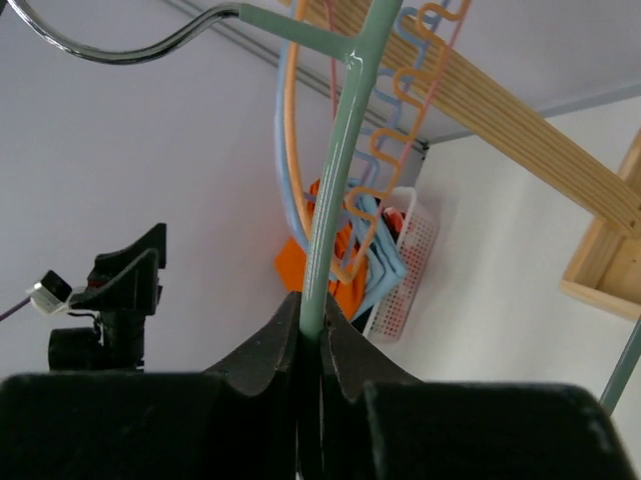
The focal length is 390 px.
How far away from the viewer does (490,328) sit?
62.2 centimetres

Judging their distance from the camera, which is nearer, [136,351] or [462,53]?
[136,351]

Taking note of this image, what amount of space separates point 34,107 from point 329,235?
2.978 ft

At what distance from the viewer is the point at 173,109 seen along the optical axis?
85.0 centimetres

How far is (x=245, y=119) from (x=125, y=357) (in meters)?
0.580

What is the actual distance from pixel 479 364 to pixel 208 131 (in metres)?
0.720

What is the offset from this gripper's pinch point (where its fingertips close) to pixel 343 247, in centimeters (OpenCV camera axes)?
(4.8, -1.2, 61.6)

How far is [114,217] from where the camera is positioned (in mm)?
832

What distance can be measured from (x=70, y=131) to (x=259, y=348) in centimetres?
88.9

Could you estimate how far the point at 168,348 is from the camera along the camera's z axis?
899 millimetres

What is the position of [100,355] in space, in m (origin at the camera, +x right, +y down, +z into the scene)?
(-0.309, 0.158, 0.547)

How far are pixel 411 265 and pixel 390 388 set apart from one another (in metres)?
0.783

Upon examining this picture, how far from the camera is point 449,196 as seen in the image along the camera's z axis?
2.795ft

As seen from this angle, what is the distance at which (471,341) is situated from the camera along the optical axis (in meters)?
0.646

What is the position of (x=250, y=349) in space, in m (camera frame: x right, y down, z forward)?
(-0.016, 0.024, 0.090)

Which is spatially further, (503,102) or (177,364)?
(177,364)

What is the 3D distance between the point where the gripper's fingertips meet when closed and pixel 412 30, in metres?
0.263

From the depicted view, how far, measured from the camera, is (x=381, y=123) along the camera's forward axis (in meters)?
1.017

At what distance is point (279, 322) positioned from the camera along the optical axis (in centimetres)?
10.8

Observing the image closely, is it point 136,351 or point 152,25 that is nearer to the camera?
point 136,351

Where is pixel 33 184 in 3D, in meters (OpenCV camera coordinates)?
(-0.572, -0.118, 0.774)

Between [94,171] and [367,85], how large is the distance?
0.867 metres

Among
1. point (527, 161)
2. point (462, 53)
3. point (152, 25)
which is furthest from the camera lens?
point (152, 25)

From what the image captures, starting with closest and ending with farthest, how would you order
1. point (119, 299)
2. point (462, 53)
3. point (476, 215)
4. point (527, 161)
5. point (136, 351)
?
1. point (527, 161)
2. point (119, 299)
3. point (136, 351)
4. point (462, 53)
5. point (476, 215)

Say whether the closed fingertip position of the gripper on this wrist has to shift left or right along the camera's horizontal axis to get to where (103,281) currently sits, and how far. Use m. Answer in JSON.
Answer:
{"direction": "left", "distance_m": 0.303}

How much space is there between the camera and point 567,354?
0.500 metres

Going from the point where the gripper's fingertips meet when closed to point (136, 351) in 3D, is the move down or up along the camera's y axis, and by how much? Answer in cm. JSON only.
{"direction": "down", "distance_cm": 13.8}
